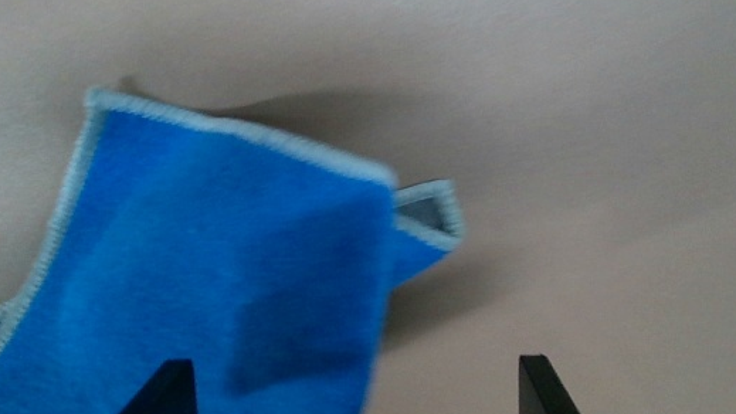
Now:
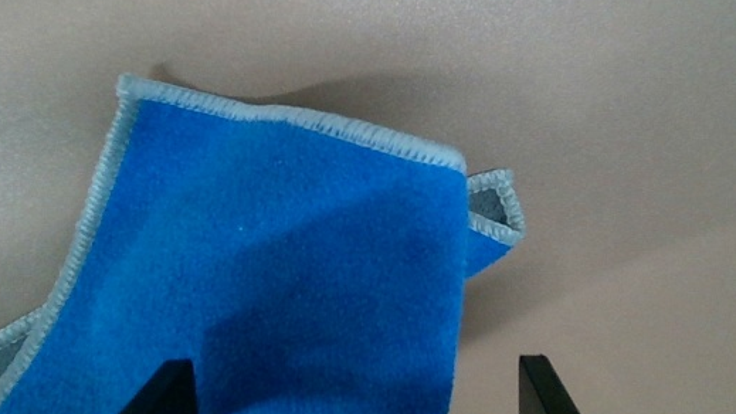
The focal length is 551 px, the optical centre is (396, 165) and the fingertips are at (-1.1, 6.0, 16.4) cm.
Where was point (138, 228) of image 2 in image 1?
[104, 227]
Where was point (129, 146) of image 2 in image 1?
[97, 152]
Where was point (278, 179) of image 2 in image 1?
[227, 187]
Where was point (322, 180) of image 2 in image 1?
[265, 189]
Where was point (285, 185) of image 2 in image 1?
[233, 192]
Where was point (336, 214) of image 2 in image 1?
[276, 221]
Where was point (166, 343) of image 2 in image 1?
[124, 333]
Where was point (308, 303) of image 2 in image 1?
[248, 300]
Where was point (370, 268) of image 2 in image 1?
[304, 270]
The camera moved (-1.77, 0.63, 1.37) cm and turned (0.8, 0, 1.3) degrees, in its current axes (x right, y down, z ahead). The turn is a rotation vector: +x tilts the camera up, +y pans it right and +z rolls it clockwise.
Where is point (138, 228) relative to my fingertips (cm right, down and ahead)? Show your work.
Same point in image 1: (104, 227)
Lens distortion: small
Without the rotation = (104, 227) rotated by (-0.8, 0, -1.3) degrees = (105, 241)
Parallax in x = 105 − 138 = -33 px
Pixels from centre = 105 − 396 = -291 px
Depth = (focal length × move right − pixels from centre × move ahead) / parallax = (551 × (-1.77) − (-291) × 1.37) / (-33) = (-975.27 − (-398.67)) / (-33) = -576.6 / (-33) = 17.5 cm
Right of the camera = (x − centre x) × depth / focal length = (138 − 396) × 17.5 / 551 = -8.2 cm
Down from the camera = (y − centre y) × depth / focal length = (228 − 165) × 17.5 / 551 = 2.0 cm
Offset = (right, down, depth) − fingertips = (-8.2, 2.0, 17.5) − (-1.1, 6.0, 16.4) = (-7.1, -4.0, 1.1) cm
Would the fingertips close on that exact spot? no
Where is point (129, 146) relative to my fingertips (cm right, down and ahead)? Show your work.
Same point in image 1: (97, 152)
Lens distortion: small
Without the rotation = (97, 152) rotated by (-0.8, 0, -1.3) degrees = (97, 166)
Parallax in x = 97 − 129 = -32 px
Pixels from centre = 97 − 396 = -299 px
Depth = (focal length × move right − pixels from centre × move ahead) / parallax = (551 × (-1.77) − (-299) × 1.37) / (-32) = (-975.27 − (-409.63)) / (-32) = -565.64 / (-32) = 17.7 cm
Right of the camera = (x − centre x) × depth / focal length = (129 − 396) × 17.7 / 551 = -8.6 cm
Down from the camera = (y − centre y) × depth / focal length = (146 − 165) × 17.7 / 551 = -0.6 cm
Offset = (right, down, depth) − fingertips = (-8.6, -0.6, 17.7) − (-1.1, 6.0, 16.4) = (-7.5, -6.6, 1.3) cm
Would the fingertips close on that exact spot? no
